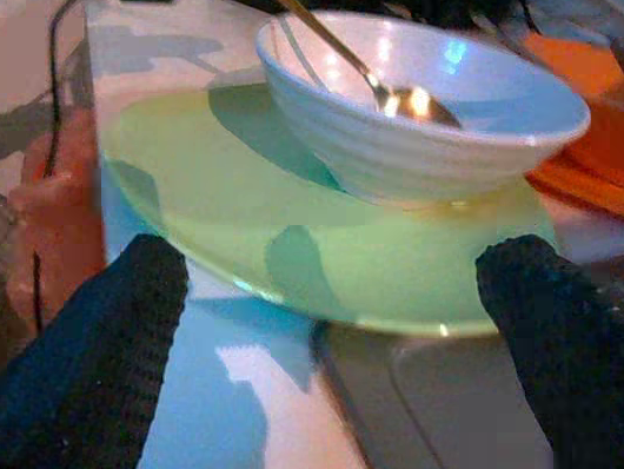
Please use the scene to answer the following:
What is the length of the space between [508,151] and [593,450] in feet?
0.423

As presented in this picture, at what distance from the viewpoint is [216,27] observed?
476 millimetres

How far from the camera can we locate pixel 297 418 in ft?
0.525

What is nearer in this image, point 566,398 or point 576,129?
point 566,398

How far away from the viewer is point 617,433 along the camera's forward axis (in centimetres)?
6.5

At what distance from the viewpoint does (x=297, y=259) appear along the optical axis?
20.4 centimetres

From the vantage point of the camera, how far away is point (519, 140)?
6.81 inches

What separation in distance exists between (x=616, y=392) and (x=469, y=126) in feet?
0.746

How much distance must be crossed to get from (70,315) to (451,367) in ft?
0.489

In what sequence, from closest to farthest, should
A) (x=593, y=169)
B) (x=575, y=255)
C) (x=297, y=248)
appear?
(x=297, y=248) < (x=575, y=255) < (x=593, y=169)

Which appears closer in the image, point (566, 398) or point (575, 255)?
point (566, 398)

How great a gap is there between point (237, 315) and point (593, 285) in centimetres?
13.9

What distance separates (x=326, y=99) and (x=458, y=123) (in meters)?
0.128

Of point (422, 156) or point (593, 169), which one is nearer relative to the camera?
point (422, 156)

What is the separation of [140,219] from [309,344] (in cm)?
9.5

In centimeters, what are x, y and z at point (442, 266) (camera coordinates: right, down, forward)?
(5.8, 1.4, 21.3)

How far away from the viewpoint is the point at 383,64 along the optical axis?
28.6 centimetres

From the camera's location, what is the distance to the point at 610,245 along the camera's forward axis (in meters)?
0.269

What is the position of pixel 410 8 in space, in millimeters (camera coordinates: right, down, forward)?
(120, -275, 567)

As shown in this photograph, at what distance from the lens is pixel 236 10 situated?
53.9 cm

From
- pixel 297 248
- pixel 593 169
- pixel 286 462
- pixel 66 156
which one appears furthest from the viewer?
pixel 66 156

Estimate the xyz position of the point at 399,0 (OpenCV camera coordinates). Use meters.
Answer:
(0.106, -0.282, 0.562)

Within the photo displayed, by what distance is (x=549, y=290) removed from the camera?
0.260 ft
